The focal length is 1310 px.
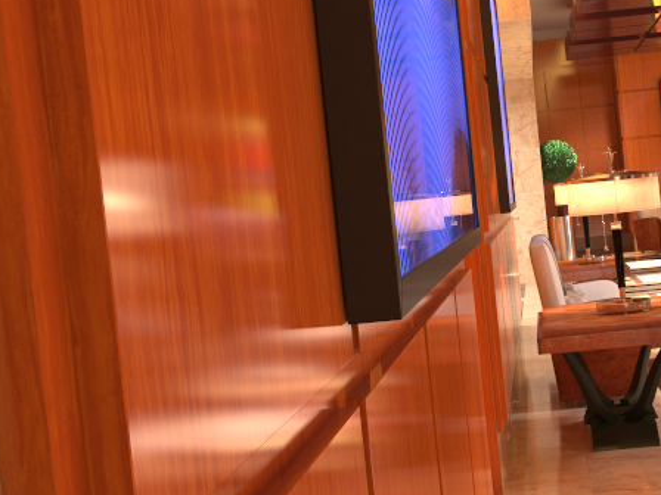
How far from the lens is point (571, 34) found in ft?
58.0

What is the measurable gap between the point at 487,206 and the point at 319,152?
13.8ft

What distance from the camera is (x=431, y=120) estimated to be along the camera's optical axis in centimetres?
211

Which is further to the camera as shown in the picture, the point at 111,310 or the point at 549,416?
the point at 549,416

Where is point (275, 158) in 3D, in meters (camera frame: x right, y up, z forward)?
(-0.04, 0.07, 1.08)

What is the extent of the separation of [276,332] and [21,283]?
42 centimetres

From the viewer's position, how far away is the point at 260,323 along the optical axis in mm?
966

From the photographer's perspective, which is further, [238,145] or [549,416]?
[549,416]

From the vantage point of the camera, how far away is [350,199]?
1351 mm

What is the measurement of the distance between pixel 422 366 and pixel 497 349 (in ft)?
11.0

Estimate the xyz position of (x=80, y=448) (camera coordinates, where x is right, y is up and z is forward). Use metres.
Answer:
(-0.12, -0.10, 0.65)

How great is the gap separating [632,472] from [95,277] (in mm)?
5117

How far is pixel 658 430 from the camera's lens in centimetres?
630

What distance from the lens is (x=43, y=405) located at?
617 mm

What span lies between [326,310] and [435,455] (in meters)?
0.99

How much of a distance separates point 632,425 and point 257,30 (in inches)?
210

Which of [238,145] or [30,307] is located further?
[238,145]

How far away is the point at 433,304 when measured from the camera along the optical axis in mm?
2622

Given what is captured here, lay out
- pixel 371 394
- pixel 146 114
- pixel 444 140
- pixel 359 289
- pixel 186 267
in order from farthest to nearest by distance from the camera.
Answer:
pixel 444 140 > pixel 371 394 > pixel 359 289 > pixel 186 267 > pixel 146 114

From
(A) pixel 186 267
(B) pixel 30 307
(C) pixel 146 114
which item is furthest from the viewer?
(A) pixel 186 267

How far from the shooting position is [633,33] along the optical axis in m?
17.9

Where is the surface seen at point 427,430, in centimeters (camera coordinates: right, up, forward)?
(15, -29, 208)

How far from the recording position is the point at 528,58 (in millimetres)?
14735
